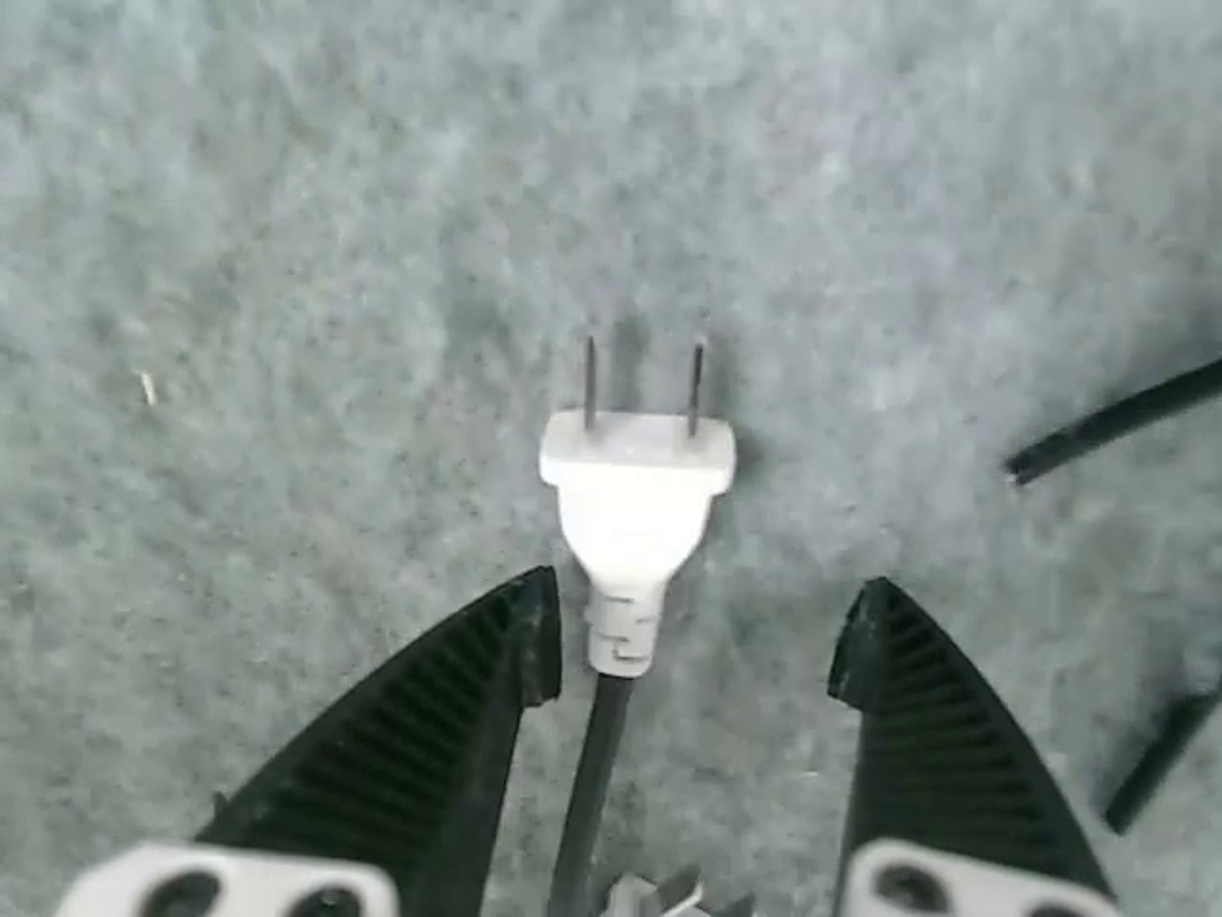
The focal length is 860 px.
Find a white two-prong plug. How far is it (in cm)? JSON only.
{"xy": [638, 478], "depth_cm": 10.9}
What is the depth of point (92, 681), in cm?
13.6
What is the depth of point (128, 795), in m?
0.148
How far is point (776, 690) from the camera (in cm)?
13.7
